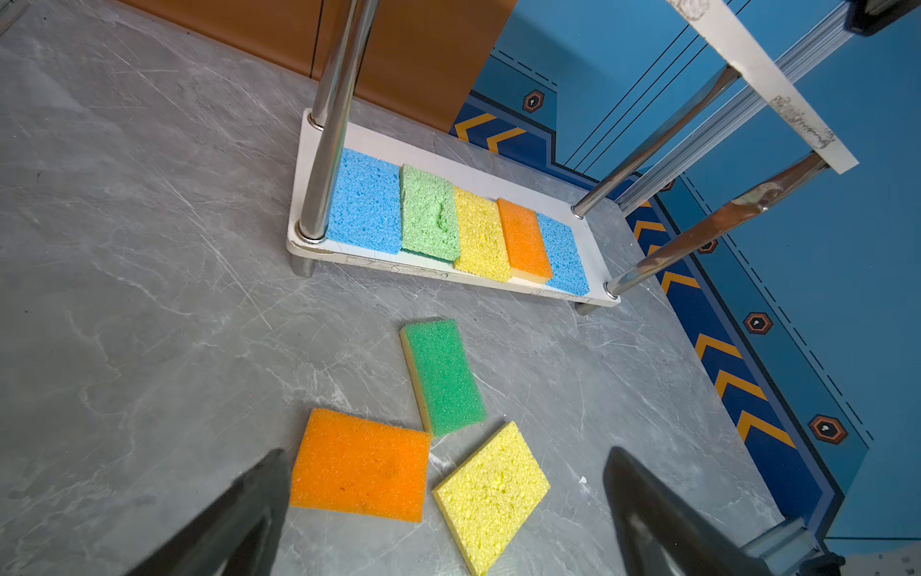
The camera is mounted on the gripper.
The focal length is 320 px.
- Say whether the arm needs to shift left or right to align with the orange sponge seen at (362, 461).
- left
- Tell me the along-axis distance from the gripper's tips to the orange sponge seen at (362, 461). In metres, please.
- roughly 0.126 m
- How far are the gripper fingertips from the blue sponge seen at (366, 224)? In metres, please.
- roughly 0.273 m
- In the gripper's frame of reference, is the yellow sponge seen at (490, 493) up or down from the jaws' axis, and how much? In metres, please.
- down 0.235 m
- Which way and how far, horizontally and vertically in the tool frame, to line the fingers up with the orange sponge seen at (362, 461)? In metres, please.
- left 0.072 m, down 0.167 m
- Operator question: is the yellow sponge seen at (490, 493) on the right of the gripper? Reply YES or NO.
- YES
